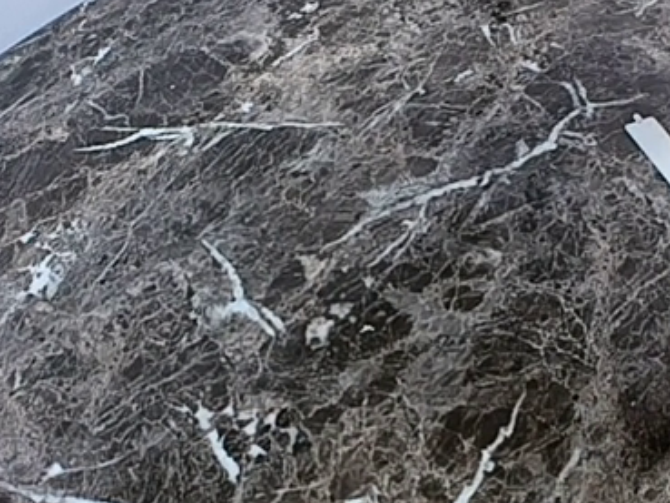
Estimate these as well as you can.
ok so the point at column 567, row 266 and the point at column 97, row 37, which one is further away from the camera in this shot The point at column 97, row 37.
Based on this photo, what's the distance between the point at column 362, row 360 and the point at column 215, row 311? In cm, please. 7.7 centimetres.
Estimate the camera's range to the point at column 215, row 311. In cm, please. 30.1 centimetres.
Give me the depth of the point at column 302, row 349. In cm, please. 28.6 centimetres.
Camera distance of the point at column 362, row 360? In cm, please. 28.1 centimetres.
